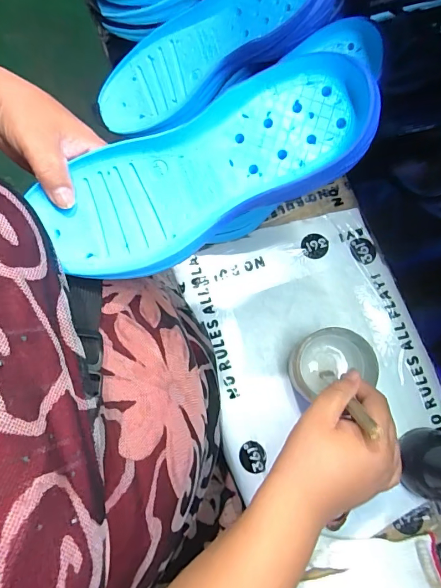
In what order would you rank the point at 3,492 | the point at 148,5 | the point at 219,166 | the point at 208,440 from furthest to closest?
the point at 148,5
the point at 208,440
the point at 219,166
the point at 3,492

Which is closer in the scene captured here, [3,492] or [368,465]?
[3,492]

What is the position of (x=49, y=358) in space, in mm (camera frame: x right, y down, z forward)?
(-90, 34, 208)

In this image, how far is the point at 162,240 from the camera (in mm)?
289

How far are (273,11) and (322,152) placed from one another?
0.675ft

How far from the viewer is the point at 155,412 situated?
0.953 ft

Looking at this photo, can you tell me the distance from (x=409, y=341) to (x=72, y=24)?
192.0 centimetres

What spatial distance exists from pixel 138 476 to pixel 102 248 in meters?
0.163

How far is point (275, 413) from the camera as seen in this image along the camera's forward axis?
17.23 inches

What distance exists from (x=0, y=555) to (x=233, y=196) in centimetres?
23.1

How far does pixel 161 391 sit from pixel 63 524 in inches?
4.91

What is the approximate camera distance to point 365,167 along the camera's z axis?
1.757ft

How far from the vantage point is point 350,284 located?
1.550 feet

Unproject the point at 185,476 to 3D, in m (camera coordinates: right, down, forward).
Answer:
(-0.027, 0.141, 0.306)

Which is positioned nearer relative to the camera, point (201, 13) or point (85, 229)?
point (85, 229)

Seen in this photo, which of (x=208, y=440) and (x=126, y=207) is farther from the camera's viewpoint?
(x=208, y=440)

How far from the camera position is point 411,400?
0.443m

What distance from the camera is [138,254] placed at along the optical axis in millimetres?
290

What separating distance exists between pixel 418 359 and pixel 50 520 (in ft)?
1.339

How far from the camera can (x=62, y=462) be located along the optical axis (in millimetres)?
195

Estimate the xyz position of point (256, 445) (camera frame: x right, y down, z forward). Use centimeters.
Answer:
(3.9, 16.6, 43.3)

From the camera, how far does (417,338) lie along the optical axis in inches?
17.99

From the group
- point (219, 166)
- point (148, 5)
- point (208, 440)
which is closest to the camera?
point (219, 166)
